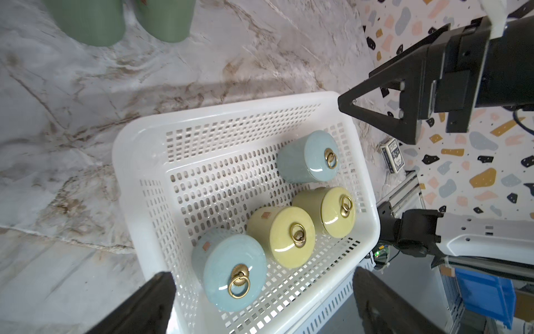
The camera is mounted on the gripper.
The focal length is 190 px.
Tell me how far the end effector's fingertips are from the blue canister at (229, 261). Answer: 5.1 inches
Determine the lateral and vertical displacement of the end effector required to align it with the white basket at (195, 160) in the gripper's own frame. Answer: 4.1 inches to the left, then 1.0 inches down
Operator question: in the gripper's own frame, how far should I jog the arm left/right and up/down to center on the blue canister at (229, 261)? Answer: 1.5 inches to the left, then 3.5 inches down
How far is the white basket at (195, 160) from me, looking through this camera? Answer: 11.3 inches
